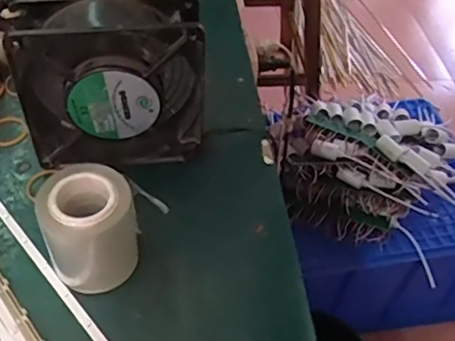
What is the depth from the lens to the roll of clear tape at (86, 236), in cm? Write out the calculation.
Opposite edges: (88, 162), (88, 294)
Real size parallel to the image plane ≈ 7.9 cm
Size in the image = 294 - 162 = 132 px
Focal length ≈ 540 px
Depth = focal length × real size / size in the image = 540 × 7.9 / 132 = 32.3 cm
